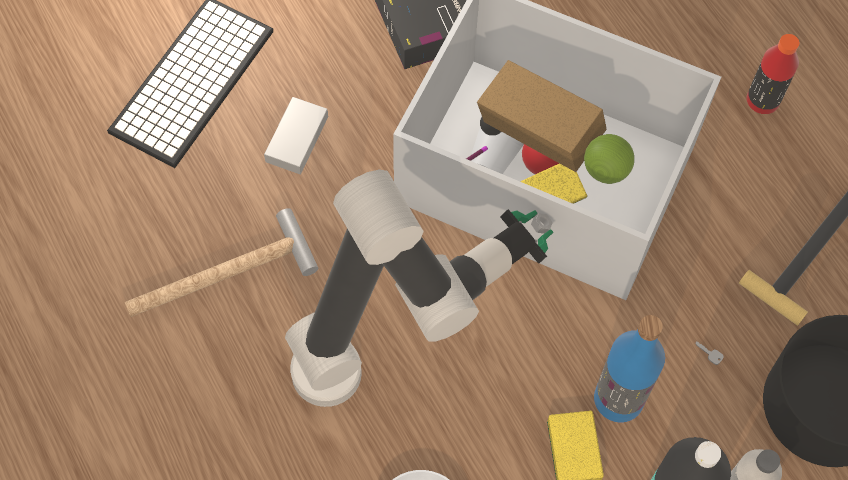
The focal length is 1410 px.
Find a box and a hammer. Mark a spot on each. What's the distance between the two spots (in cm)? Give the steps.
Box: pixel (296, 135), depth ≈ 227.9 cm
Hammer: pixel (234, 266), depth ≈ 218.5 cm
Gap across the image ≈ 22.7 cm
Depth gap = 227.9 - 218.5 = 9.4 cm
Distance = sqrt(gap across the image^2 + depth gap^2) = sqrt(22.7^2 + 9.4^2) = 24.6 cm
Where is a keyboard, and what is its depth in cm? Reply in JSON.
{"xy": [190, 82], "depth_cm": 233.4}
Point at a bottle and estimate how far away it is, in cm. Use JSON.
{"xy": [758, 466], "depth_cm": 192.6}
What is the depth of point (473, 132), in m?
2.314
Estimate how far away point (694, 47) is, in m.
2.393
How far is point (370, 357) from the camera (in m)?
2.152
